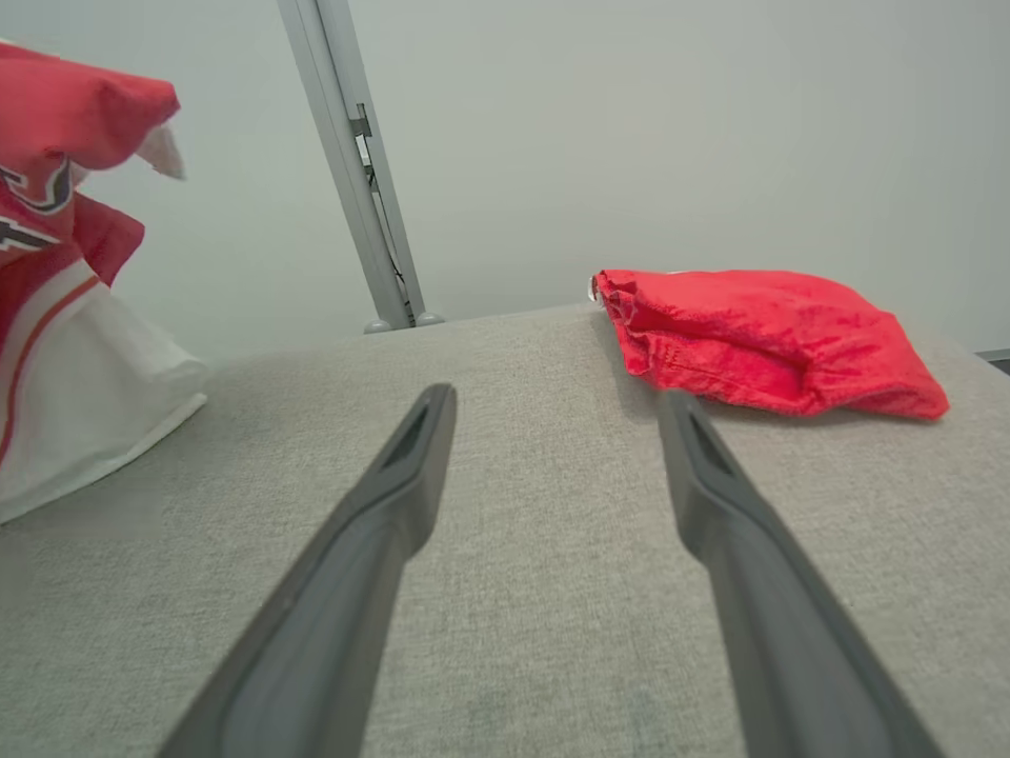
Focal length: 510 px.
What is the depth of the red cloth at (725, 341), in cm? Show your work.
True size ≈ 15.0 cm
Edge pixels: (618, 339), (911, 346)
Size in pixels = sqrt((911 - 618)^2 + (346 - 339)^2) = 293 px
Depth = focal length * true size / size in pixels = 510 * 15.0 / 293 = 26.1 cm
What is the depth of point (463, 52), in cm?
53.2
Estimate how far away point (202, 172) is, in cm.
56.1
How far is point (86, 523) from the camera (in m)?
0.232
